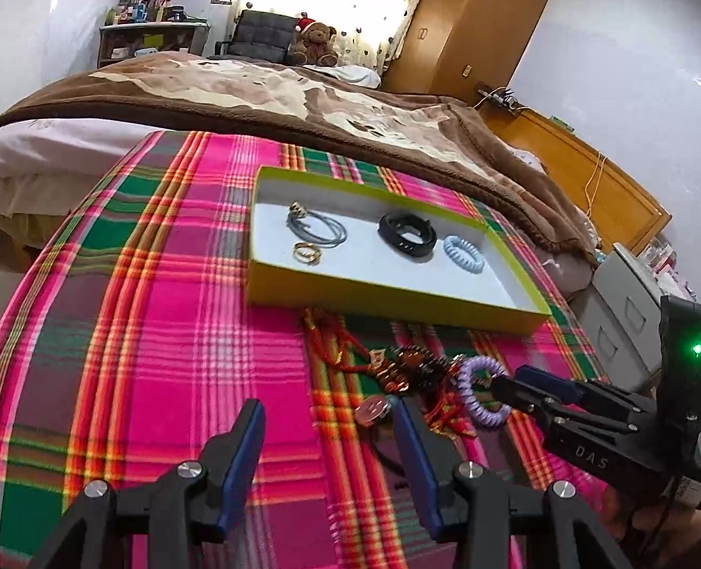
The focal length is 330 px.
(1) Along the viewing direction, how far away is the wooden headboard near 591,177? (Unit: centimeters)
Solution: The estimated depth of the wooden headboard near 591,177 from the camera is 119.2 centimeters.
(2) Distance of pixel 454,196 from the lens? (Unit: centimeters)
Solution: The camera is separated from pixel 454,196 by 50.7 centimeters.
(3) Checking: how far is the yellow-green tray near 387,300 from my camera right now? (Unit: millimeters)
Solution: Along the camera's viewing axis, the yellow-green tray near 387,300 is 219 millimeters out.
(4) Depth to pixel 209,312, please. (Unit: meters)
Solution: Relative to the camera, pixel 209,312 sits at a depth of 0.185 meters.
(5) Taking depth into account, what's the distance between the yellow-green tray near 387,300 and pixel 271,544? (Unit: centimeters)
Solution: distance from the yellow-green tray near 387,300 to pixel 271,544 is roughly 16.2 centimeters
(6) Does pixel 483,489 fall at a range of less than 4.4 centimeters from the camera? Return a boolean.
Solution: False
